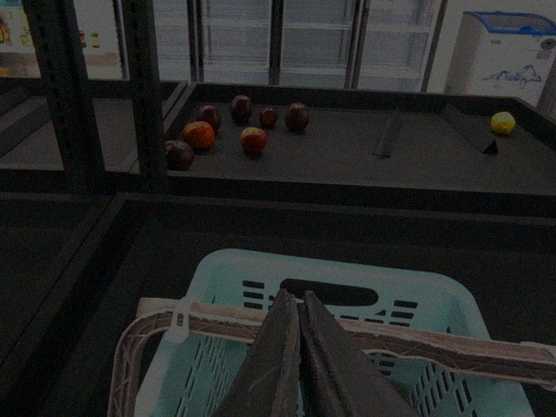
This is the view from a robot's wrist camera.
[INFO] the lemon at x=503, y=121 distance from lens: 136.5 cm.
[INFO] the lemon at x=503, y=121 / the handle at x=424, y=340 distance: 134.6 cm.
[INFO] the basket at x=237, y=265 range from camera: 47.1 cm.
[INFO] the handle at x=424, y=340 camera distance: 23.1 cm.
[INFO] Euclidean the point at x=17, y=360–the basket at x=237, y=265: 29.7 cm.
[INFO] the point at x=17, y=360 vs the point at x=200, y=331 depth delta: 24.3 cm.
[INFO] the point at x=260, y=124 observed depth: 140.7 cm.
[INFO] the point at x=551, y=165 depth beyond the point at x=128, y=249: 42.6 cm.
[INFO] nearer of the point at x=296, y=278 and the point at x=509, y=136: The point at x=296, y=278.
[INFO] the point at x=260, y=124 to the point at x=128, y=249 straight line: 77.0 cm.
